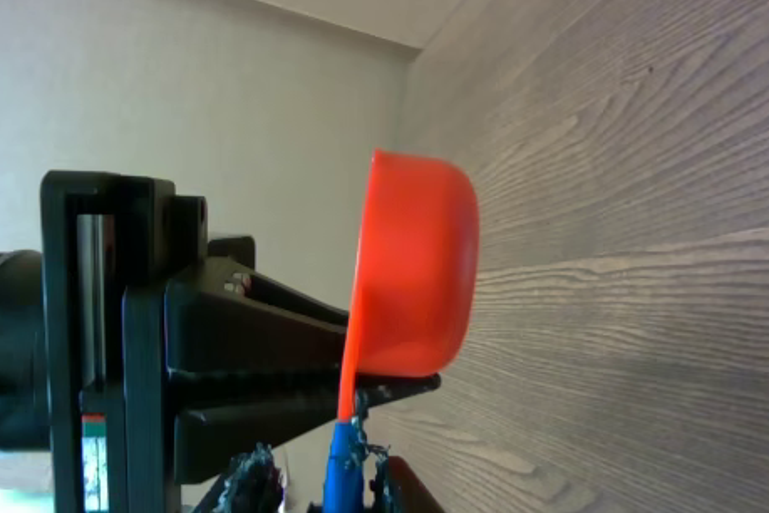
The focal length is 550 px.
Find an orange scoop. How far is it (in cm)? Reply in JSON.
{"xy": [419, 243], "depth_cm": 12.1}
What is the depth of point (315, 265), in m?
0.823
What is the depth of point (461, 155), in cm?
64.5
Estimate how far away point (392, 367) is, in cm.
12.7
